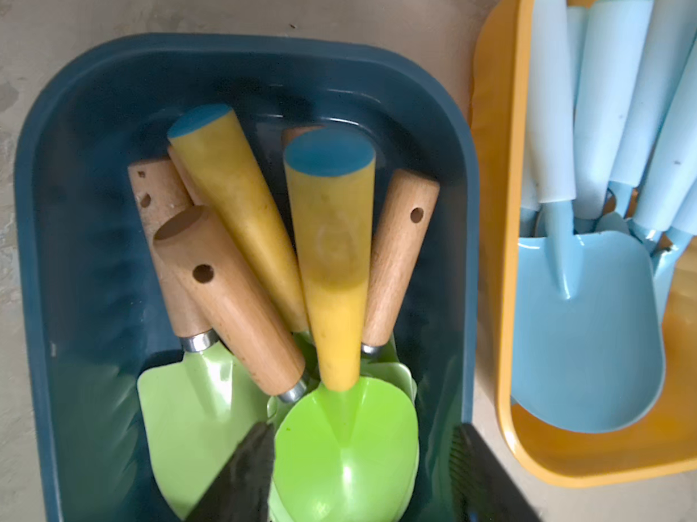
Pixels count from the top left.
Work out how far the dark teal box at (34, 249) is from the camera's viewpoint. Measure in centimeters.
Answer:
13.0 centimetres
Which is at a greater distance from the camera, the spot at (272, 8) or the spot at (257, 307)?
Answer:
the spot at (272, 8)
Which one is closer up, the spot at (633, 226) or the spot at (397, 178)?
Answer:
the spot at (397, 178)
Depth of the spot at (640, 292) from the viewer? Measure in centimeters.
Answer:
16.1 centimetres
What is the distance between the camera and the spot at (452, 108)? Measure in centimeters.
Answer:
13.5 centimetres
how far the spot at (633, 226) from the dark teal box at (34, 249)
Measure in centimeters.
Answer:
26.2 centimetres
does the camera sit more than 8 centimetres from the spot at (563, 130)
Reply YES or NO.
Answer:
YES
